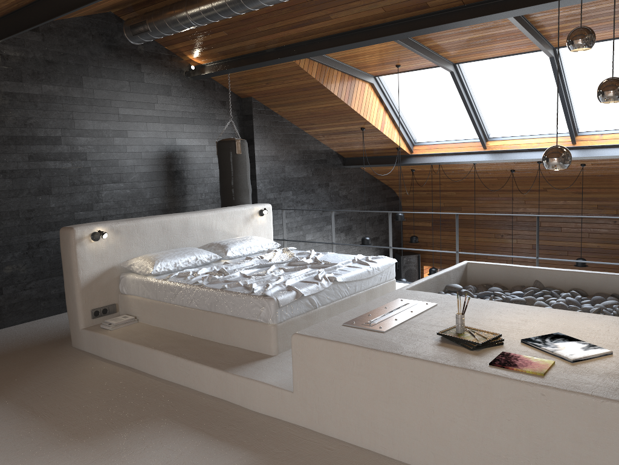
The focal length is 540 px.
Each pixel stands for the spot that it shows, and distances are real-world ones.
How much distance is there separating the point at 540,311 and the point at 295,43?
4.35m

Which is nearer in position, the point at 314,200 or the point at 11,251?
the point at 11,251

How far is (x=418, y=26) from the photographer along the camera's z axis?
539cm

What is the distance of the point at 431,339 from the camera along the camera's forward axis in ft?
9.80

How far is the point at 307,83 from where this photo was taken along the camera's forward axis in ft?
24.2

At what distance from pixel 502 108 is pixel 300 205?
3.56 meters

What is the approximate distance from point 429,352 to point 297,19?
4.34 m

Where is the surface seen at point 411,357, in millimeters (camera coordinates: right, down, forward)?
(518, 640, 2726)

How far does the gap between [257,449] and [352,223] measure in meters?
7.73

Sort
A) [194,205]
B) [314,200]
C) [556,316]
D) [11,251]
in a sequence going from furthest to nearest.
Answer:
[314,200] → [194,205] → [11,251] → [556,316]

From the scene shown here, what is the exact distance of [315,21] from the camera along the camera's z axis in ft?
19.2

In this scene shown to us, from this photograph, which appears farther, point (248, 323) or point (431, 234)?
point (431, 234)

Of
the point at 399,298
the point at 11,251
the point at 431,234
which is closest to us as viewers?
the point at 399,298

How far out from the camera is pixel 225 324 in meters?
4.17

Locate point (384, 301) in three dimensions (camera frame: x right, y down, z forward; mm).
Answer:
(534, 499, 3835)

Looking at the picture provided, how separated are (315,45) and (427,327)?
4.13 m

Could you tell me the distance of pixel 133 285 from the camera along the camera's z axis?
4.92m

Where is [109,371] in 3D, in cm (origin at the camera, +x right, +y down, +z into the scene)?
(-160, 112, 429)

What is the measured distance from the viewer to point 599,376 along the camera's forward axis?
2396 millimetres

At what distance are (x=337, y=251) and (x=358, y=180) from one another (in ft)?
5.06

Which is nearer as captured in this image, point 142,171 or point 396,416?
point 396,416

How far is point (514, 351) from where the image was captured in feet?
8.99

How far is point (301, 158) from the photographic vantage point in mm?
9213
